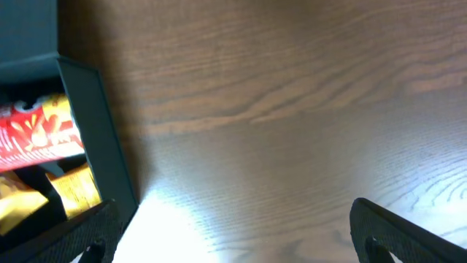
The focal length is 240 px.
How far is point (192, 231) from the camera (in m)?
0.319
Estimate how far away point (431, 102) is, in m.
0.353
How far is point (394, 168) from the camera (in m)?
0.356
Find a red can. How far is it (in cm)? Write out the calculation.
Location: (39, 132)
Edges: (30, 107), (42, 162)
Size in pixels = √((42 - 30)² + (162 - 107)²) = 56 px
Real size ≈ 5.4 cm
Distance = focal length × real size / size in pixels = 240 × 5.4 / 56 = 23.1 cm
